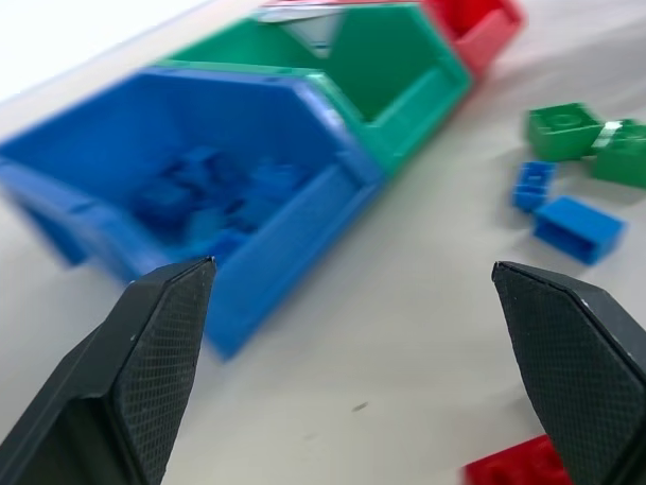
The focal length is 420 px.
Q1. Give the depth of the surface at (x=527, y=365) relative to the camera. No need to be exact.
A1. 0.09 m

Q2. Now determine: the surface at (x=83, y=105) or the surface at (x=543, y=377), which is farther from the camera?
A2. the surface at (x=83, y=105)

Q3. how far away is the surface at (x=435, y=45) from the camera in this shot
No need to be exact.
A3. 0.27 m

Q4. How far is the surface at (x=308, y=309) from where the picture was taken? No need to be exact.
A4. 0.20 m

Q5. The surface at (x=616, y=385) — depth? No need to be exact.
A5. 0.06 m

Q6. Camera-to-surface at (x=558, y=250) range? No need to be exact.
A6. 0.20 m

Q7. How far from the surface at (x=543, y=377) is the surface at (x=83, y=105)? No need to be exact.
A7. 0.26 m

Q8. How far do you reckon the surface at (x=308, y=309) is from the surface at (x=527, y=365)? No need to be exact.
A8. 0.12 m

